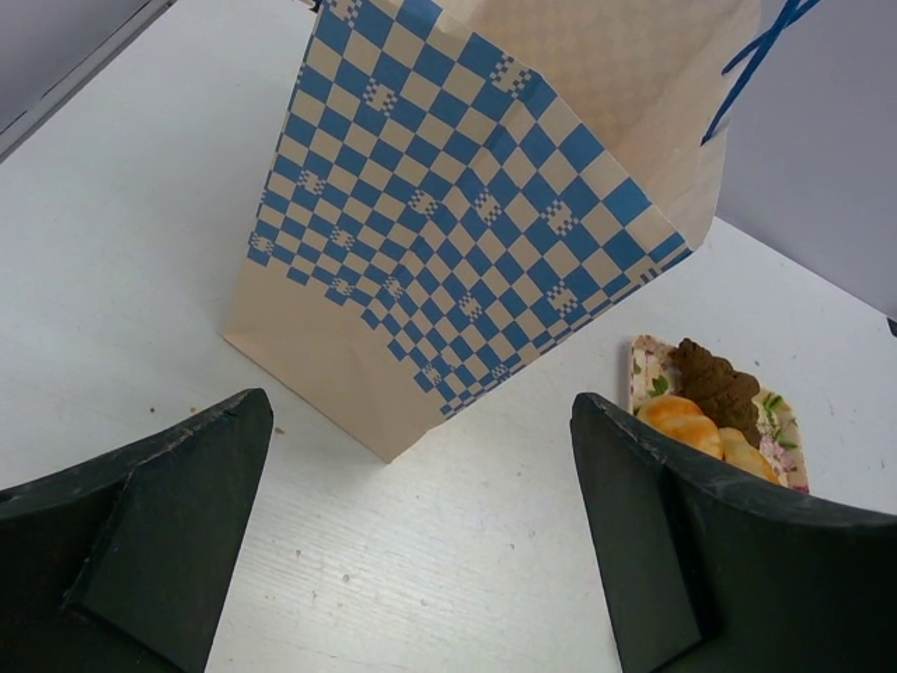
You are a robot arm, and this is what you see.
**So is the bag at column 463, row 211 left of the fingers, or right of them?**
Right, that's it.

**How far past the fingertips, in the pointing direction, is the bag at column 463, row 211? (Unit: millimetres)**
Roughly 106 millimetres ahead of the tips.

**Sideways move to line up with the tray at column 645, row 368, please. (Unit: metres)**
About 0.208 metres right, I think.

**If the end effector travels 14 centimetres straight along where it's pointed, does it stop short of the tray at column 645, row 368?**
yes

